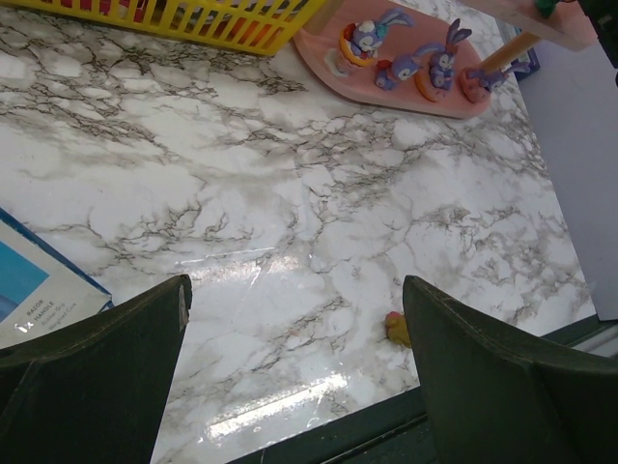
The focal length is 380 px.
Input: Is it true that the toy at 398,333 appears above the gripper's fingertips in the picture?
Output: no
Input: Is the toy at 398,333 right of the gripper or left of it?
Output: right
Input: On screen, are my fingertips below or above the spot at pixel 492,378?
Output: above
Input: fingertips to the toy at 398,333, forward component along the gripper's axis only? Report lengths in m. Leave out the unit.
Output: 0.103
